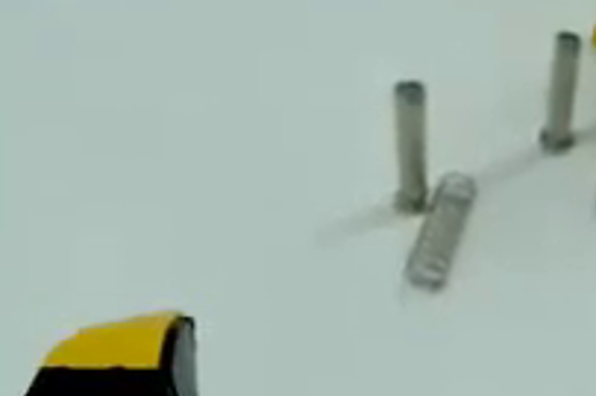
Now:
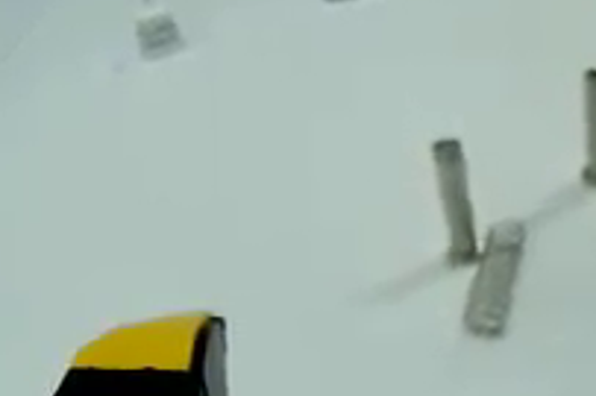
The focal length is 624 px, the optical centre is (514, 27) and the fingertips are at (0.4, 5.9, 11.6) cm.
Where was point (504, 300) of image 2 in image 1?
[448, 253]
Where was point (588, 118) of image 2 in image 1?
[554, 81]
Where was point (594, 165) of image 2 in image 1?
[553, 130]
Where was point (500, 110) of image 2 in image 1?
[464, 58]
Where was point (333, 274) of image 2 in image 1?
[279, 209]
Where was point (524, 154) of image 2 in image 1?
[483, 108]
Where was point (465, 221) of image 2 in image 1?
[417, 169]
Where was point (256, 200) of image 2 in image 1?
[208, 127]
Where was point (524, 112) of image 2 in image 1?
[488, 64]
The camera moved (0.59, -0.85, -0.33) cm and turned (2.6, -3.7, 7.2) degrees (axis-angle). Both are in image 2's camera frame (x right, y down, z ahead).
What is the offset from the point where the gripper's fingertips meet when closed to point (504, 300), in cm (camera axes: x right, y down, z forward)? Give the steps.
In image 1: (448, 253)
Lens distortion: too large to triangulate
Depth ≈ 22.6 cm
Right of the camera ≈ -0.4 cm
Down from the camera ≈ 10.6 cm
From the fingertips = (right, down, depth) - fingertips = (-0.4, 10.6, 22.6) - (0.4, 5.9, 11.6) = (-0.8, 4.7, 11.0) cm
Is that point where the fingertips would close? no
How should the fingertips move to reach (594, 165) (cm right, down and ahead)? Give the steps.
In image 1: (553, 130)
Lens distortion: too large to triangulate
Depth ≈ 29.0 cm
Right of the camera ≈ 3.8 cm
Down from the camera ≈ 6.6 cm
From the fingertips = (right, down, depth) - fingertips = (3.8, 6.6, 29.0) - (0.4, 5.9, 11.6) = (3.4, 0.7, 17.4) cm
Is that point where the fingertips would close? no
